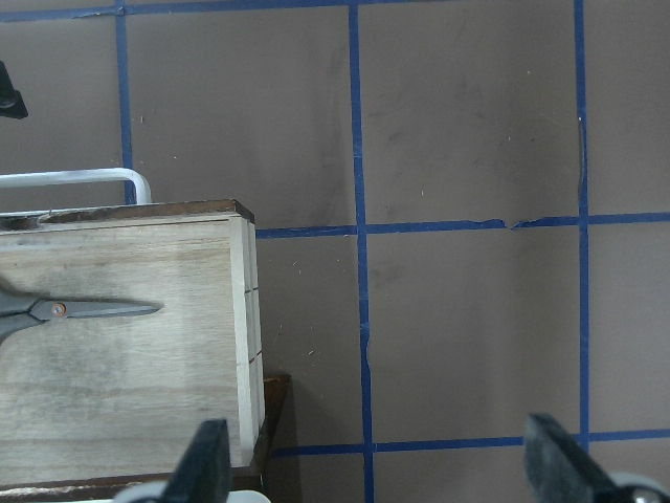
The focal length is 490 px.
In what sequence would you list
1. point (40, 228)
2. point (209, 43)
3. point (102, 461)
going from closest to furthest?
point (40, 228)
point (102, 461)
point (209, 43)

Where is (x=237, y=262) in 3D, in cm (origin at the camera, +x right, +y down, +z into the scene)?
(-7.3, 0.7, 35.8)

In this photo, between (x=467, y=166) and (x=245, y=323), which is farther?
(x=467, y=166)

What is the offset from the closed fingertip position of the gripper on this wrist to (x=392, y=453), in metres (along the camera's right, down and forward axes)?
(0.049, 0.163, 0.377)

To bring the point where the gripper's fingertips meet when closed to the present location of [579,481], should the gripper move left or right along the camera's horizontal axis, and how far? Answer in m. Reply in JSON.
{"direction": "right", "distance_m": 0.044}

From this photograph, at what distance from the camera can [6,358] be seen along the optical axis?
40.1 centimetres

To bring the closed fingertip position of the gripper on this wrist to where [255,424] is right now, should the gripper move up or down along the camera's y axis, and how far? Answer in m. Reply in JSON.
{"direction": "down", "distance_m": 0.071}

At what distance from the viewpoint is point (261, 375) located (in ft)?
1.317

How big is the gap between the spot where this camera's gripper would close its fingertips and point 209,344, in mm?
269

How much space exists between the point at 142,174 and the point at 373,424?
1.206ft

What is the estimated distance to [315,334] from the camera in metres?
0.528

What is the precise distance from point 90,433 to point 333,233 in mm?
289

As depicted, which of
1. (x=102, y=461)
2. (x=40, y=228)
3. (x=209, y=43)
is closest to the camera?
(x=40, y=228)

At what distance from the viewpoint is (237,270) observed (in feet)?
1.175

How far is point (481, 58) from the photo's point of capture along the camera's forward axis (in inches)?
20.19

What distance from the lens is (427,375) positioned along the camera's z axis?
0.532 m

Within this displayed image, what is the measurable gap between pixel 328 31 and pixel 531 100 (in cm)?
22.7

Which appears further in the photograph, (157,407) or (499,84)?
(499,84)

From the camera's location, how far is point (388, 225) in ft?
1.714

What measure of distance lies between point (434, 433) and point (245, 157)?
0.364 meters

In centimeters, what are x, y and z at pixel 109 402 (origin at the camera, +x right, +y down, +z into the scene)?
(-18.7, 12.3, 40.0)

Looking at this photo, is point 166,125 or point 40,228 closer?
point 40,228

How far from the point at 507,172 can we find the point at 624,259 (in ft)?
0.526

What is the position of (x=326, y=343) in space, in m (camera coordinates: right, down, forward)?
(-0.011, 0.098, 0.529)

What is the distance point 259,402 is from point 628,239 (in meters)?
0.425

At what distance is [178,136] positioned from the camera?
0.514 m

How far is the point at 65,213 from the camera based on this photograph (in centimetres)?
34.1
